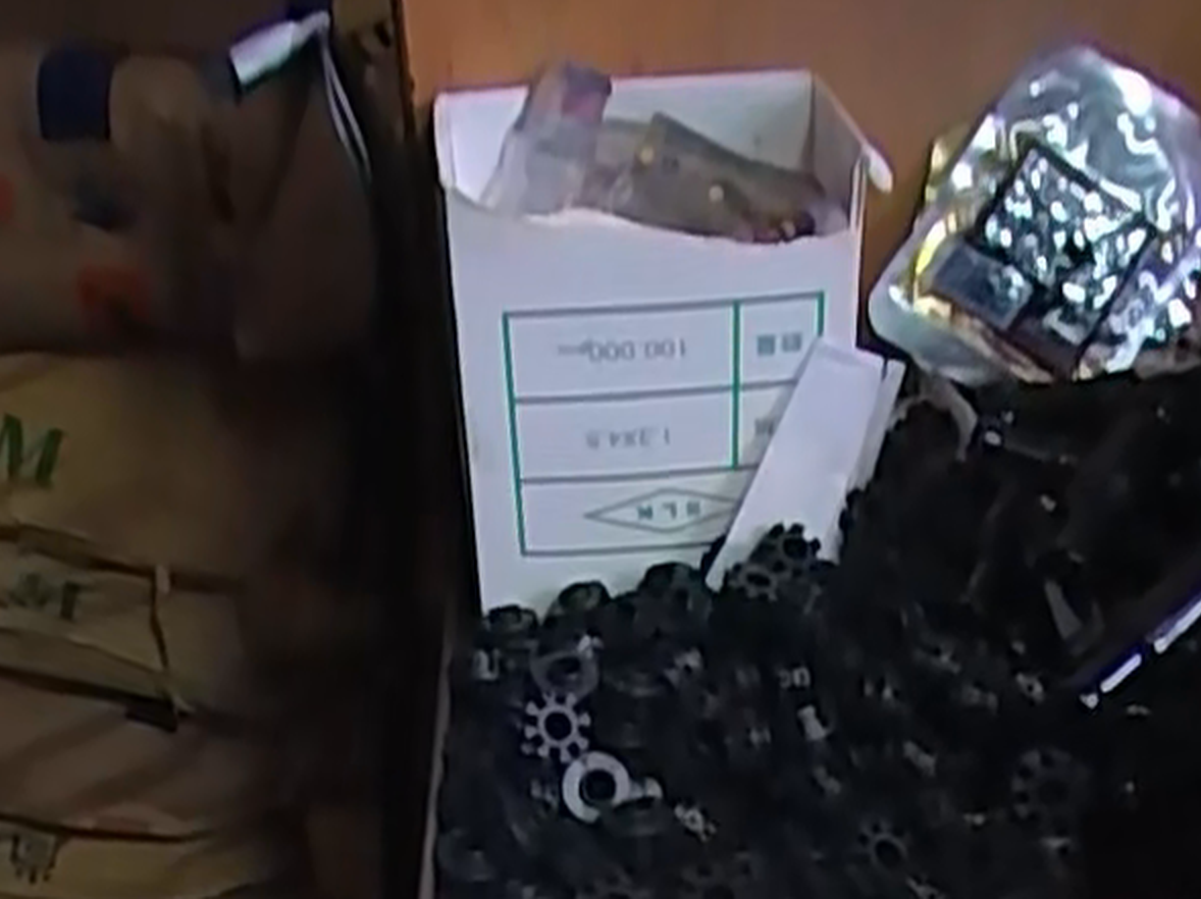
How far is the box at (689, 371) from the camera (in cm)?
46.8
